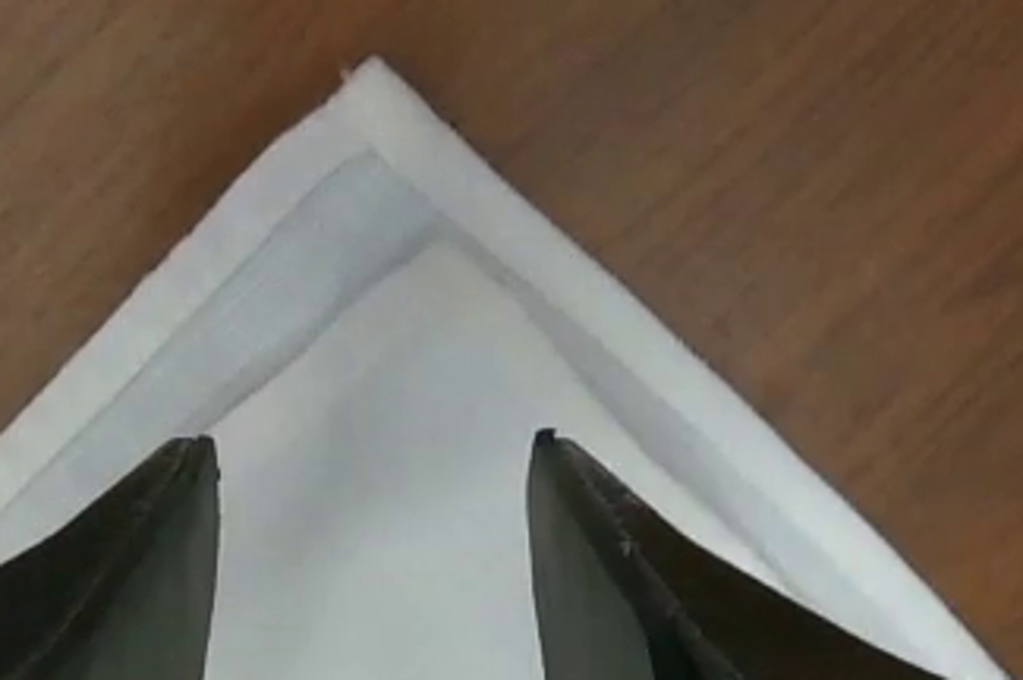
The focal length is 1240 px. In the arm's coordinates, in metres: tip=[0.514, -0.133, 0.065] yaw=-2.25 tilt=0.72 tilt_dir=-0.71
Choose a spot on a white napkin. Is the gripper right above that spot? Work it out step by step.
White napkin: at (373, 319)
Going straight down, the gripper lands at: (364, 383)
Offset right in the image ≈ 0.001 m
Offset up in the image ≈ 0.010 m
Image right, in the arm's axes = (cos(yaw), sin(yaw)) = (cos(-2.25), sin(-2.25)) = (-0.628, -0.778)
Image up, in the arm's axes = (-sin(yaw), cos(yaw)) = (0.778, -0.628)
Move = offset right × image right + offset up × image up = 0.001 × (-0.628, -0.778) + 0.010 × (0.778, -0.628) = (0.007, -0.007) m
Goal = tip + move = (0.514, -0.133) + (0.007, -0.007) = (0.521, -0.140) m
Length of the move = √(0.007² + (-0.007)²) = 0.010 m
Lined up (within 0.02 m)? 0.010 < 0.02, so yes
